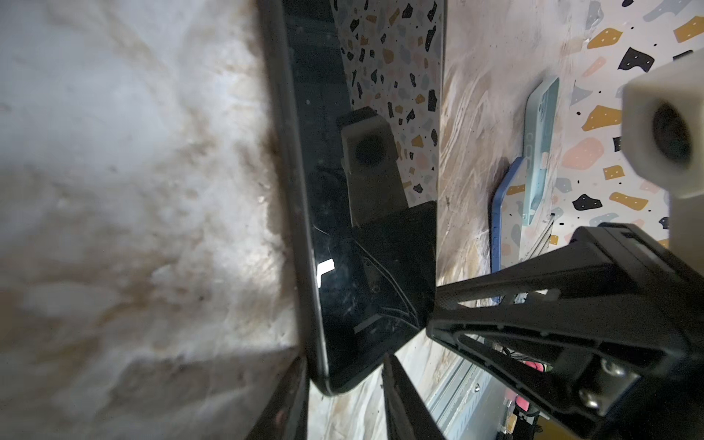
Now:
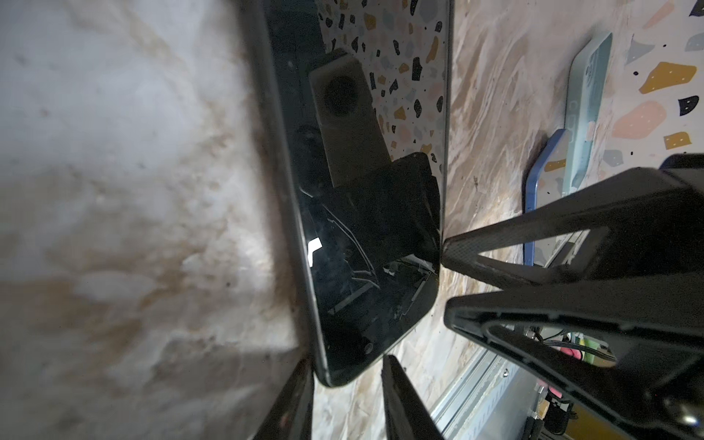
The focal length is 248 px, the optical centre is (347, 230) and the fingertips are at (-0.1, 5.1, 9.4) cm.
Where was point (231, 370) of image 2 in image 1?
[200, 392]
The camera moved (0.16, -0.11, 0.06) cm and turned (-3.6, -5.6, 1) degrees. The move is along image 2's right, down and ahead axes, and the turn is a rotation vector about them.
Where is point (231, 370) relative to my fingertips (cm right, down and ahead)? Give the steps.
Match in image 1: (200, 392)
Lens distortion: small
With the camera's turn undone = (200, 392) rotated by (3.6, 5.6, -1) degrees = (238, 366)
Disparity in x = 238 - 231 = 7 px, too small to triangulate
Estimated depth ≈ 7.7 cm
Right of the camera ≈ -3.6 cm
Down from the camera ≈ 4.0 cm
From the fingertips = (right, down, depth) - fingertips = (-3.6, 4.0, 7.7) - (-0.1, 5.1, 9.4) = (-3.5, -1.1, -1.7) cm
Would the fingertips close on that exact spot? maybe
